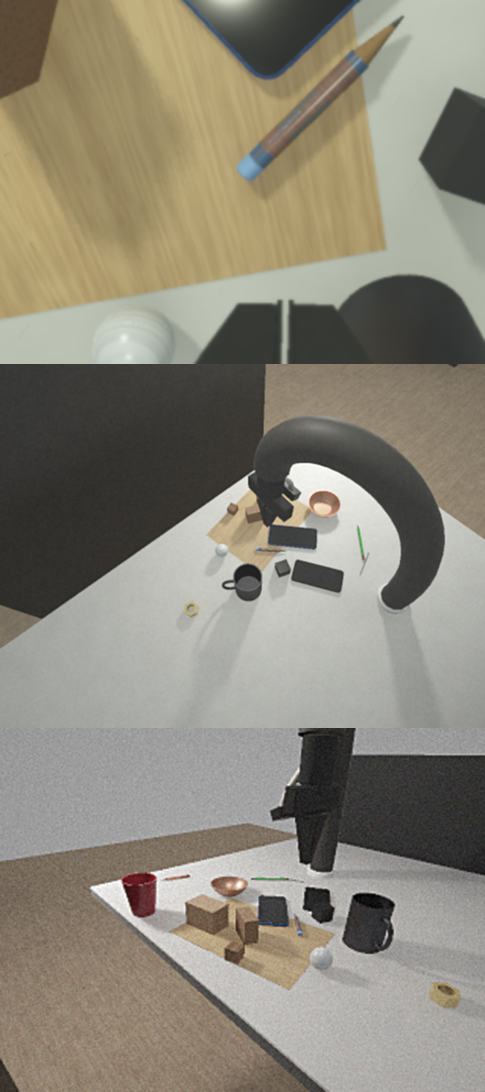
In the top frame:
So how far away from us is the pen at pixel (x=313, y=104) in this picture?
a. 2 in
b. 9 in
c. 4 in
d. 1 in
b
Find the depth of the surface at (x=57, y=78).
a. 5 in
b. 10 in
b
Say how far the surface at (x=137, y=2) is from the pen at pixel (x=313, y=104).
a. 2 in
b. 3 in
b
